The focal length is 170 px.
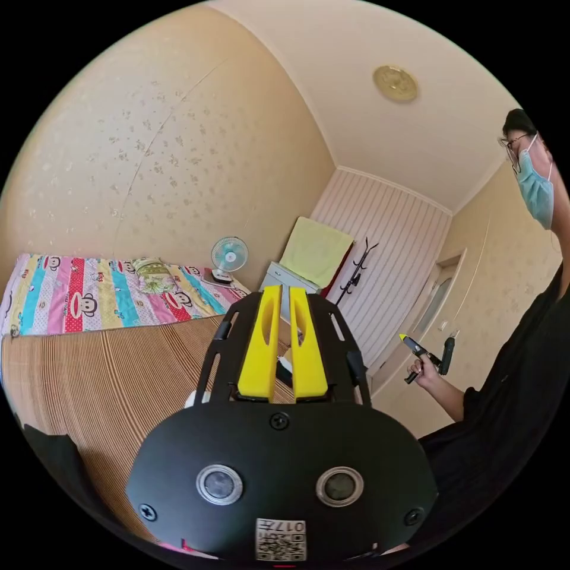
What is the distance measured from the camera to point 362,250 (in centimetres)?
227.7

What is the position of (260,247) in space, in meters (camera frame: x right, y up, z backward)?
(-0.360, 0.571, -2.119)

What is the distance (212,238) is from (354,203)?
7.171 feet

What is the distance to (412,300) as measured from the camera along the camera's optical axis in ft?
6.508

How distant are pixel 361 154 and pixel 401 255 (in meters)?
1.618

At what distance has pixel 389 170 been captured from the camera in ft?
6.003

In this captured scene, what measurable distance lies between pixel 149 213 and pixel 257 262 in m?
1.504

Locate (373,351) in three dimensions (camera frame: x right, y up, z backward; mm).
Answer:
(1267, -901, -2204)

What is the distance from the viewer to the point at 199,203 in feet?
3.753

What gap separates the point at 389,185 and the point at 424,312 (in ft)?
6.654

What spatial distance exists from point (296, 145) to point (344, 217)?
131.0 cm

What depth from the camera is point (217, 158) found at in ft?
3.298

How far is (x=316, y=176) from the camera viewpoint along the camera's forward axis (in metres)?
2.157

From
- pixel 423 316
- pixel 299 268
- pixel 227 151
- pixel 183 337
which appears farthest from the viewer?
pixel 299 268

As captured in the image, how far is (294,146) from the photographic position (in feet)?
4.959

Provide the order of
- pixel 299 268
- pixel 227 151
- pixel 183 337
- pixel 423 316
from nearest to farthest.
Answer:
pixel 183 337, pixel 227 151, pixel 423 316, pixel 299 268

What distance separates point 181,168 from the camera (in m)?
0.850

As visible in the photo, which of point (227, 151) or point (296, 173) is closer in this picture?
point (227, 151)

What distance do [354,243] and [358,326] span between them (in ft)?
4.058

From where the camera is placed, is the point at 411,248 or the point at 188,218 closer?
the point at 188,218

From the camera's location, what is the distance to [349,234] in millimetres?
2366

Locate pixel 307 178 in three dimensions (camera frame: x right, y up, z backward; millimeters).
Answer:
(262, 1577, -2025)
